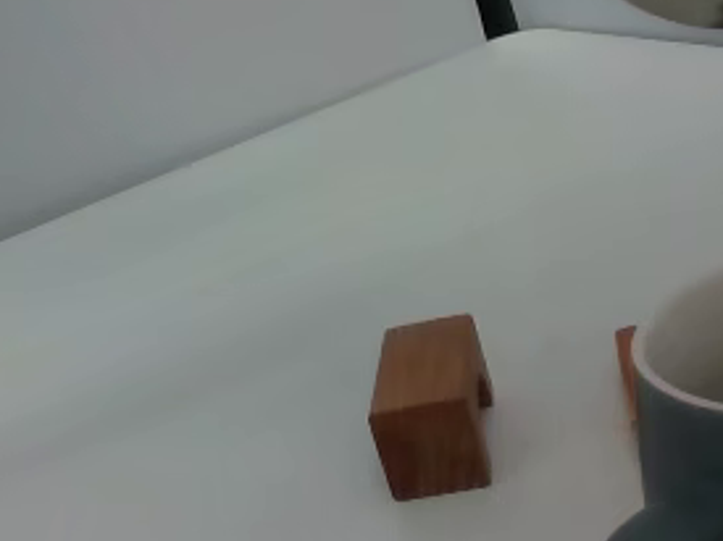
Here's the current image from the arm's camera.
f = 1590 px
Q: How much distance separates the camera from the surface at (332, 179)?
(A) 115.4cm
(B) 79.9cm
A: B
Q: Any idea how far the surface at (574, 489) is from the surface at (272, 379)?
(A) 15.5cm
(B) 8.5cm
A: A
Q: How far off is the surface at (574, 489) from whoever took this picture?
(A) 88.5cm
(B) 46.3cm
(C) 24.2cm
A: B
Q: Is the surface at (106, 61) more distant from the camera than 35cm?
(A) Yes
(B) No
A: A
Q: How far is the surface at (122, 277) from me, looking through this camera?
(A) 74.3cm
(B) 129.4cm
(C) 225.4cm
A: A
